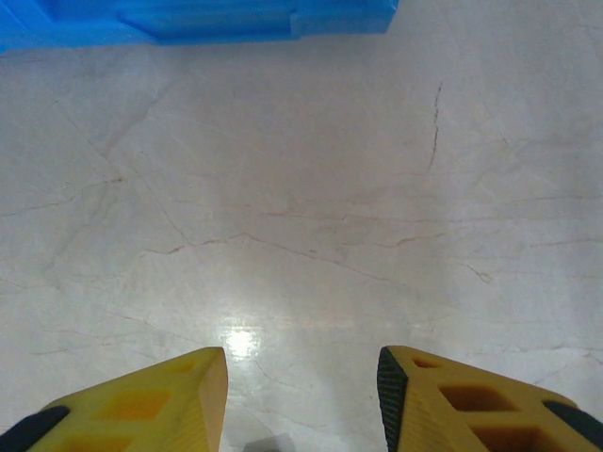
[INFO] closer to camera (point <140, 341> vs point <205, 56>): point <205, 56>
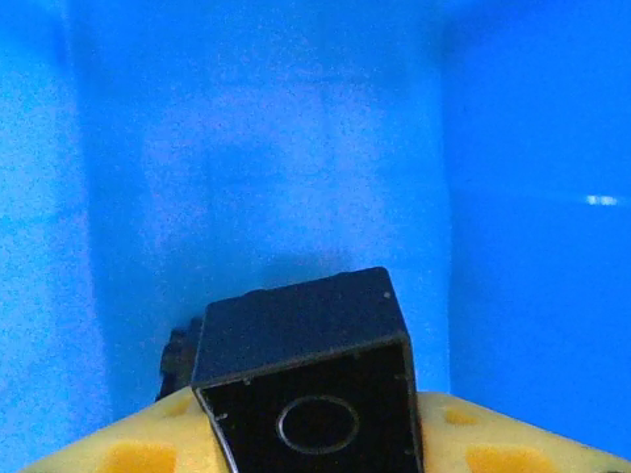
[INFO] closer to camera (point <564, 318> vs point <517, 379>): point <564, 318>
